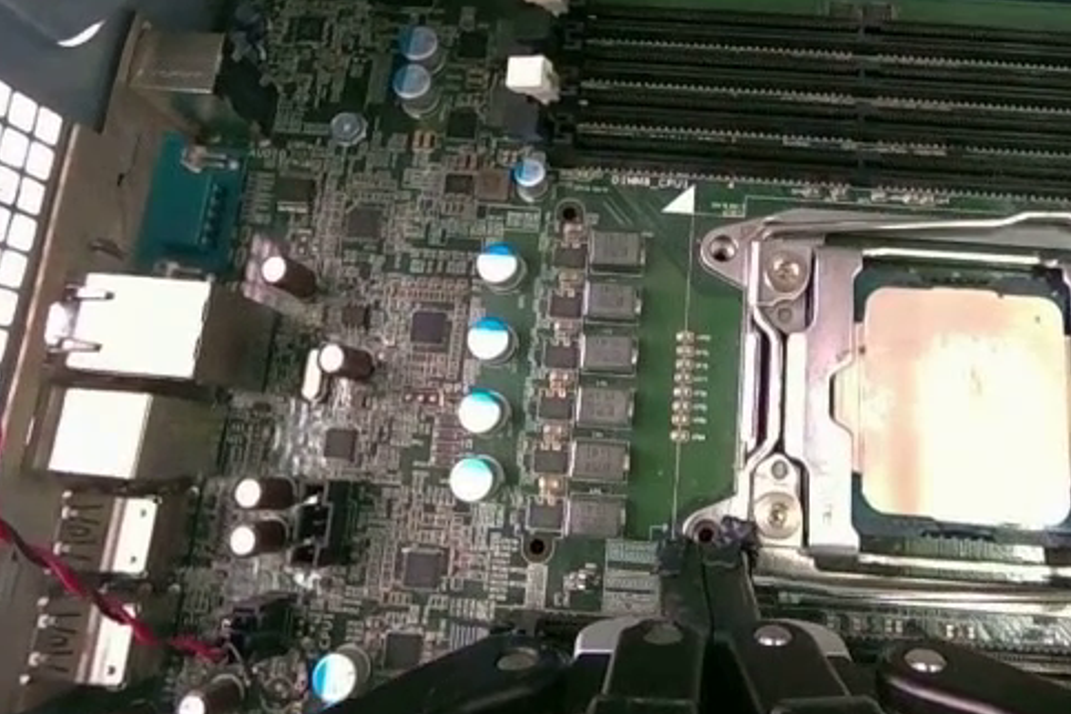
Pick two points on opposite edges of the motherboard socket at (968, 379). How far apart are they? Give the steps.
Real span ≈ 7.5 cm
Edges: (954, 603), (979, 220)
Apparent span = √((979 − 954)² + (603 − 220)²) = 384 px
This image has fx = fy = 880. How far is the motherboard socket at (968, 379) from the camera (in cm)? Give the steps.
Distance from the camera = focal length × real span / apparent span = 880 × 7.5 / 384 = 17.2 cm
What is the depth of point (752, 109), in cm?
18.9
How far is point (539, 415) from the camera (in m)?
0.174
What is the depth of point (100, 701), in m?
0.155
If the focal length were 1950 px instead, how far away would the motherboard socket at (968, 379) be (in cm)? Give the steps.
Distance from the camera = focal length × real span / apparent span = 1950 × 7.5 / 384 = 38.1 cm
